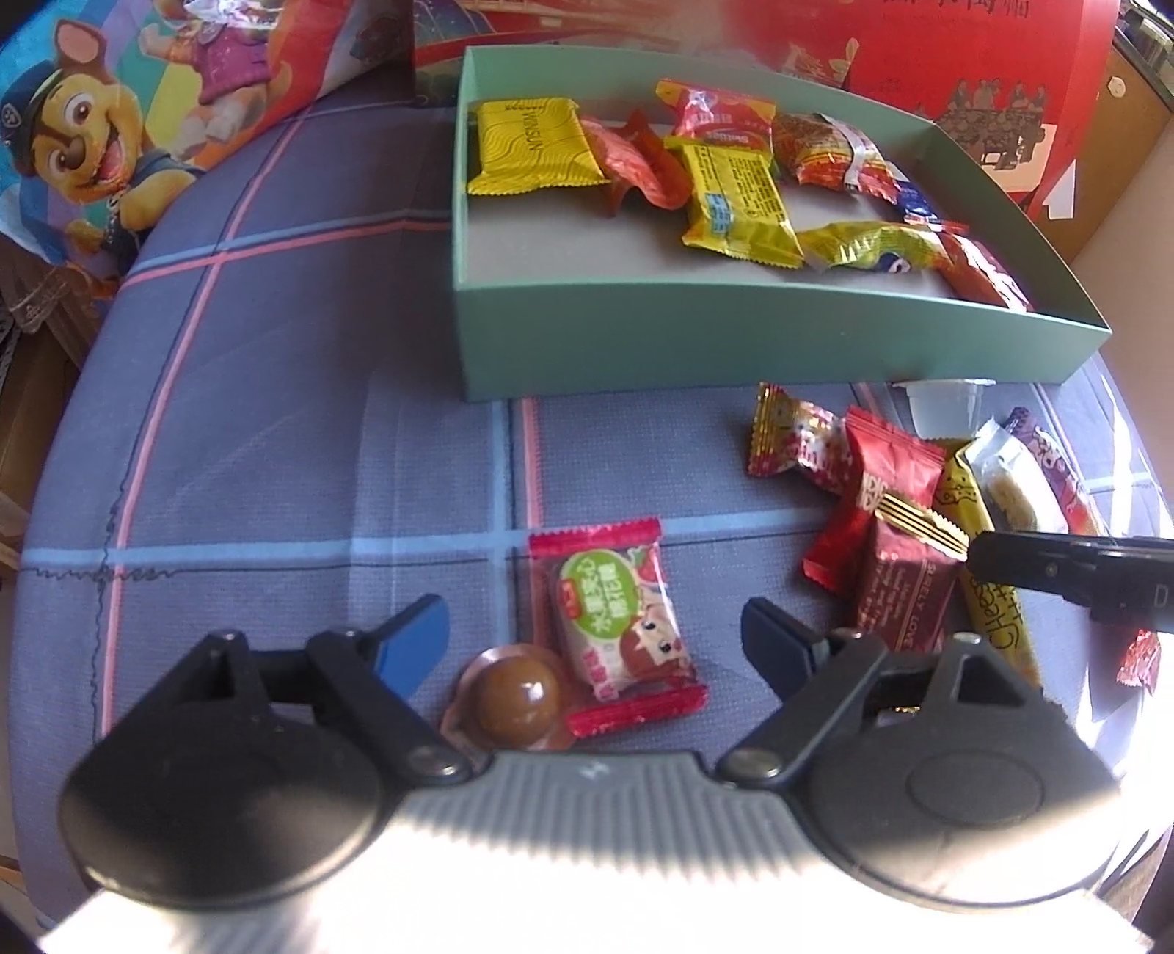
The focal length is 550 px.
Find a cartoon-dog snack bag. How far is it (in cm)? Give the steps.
Location: (617, 621)
Edges: (561, 635), (673, 610)
Size in pixels = sqrt((673 - 561)^2 + (635 - 610)^2) = 115 px
Real size: about 3.4 cm
Depth = focal length * real size / size in pixels = 550 * 3.4 / 115 = 16.3 cm
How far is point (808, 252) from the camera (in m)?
0.247
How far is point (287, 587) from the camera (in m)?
0.156
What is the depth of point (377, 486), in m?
0.177
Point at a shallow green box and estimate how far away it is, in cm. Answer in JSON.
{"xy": [572, 299], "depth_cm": 15.9}
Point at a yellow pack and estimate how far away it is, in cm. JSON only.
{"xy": [735, 207], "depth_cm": 23.9}
